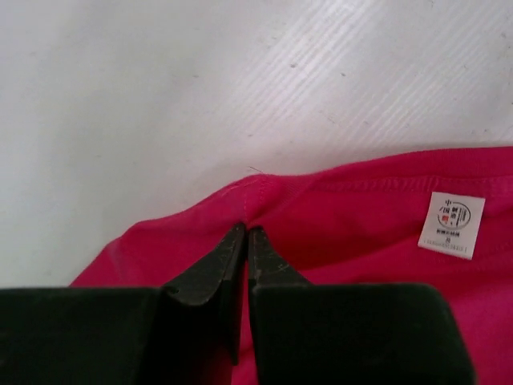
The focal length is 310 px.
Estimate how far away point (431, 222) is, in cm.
17.1
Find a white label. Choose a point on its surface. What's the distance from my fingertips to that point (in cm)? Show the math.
Where the fingertips would meet: at (246, 231), depth ≈ 14.9 cm
White label: at (453, 220), depth ≈ 16.7 cm
Forward = object depth - fingertip depth = 16.7 - 14.9 = 1.8 cm
Right of the fingertips ≈ 11.1 cm
Down from the fingertips ≈ -0.3 cm
Total distance = √(forward² + right² + down²) = √(1.8² + 11.1² + (-0.3)²) = 11.2 cm
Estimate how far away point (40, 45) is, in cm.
19.7
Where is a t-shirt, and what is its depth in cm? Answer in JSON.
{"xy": [345, 224], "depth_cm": 17.8}
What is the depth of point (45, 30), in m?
0.195
